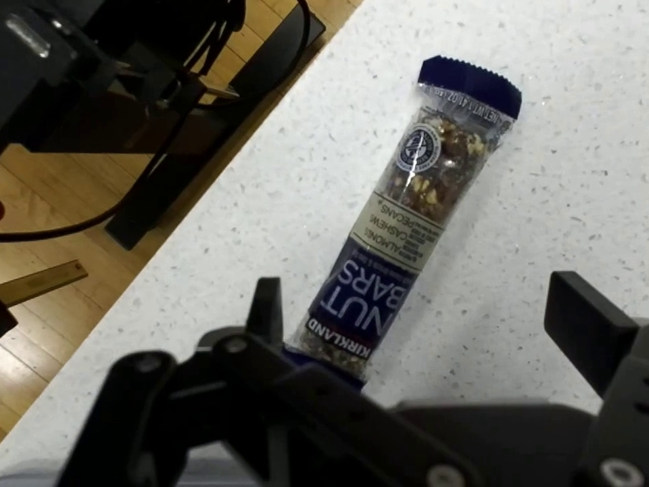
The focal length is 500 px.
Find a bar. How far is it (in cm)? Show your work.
Position in the image: (399, 243)
Opposite edges: (340, 366), (480, 68)
Span in pixels = sqrt((480 - 340)^2 + (366 - 68)^2) = 329 px
Physical span ≈ 14.0 cm
Depth = focal length * physical span / span in pixels = 500 * 14.0 / 329 = 21.3 cm
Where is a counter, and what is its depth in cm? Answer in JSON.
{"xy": [629, 169], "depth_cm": 22.1}
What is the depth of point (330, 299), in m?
0.21
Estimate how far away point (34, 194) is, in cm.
110.7
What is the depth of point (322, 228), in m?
0.23
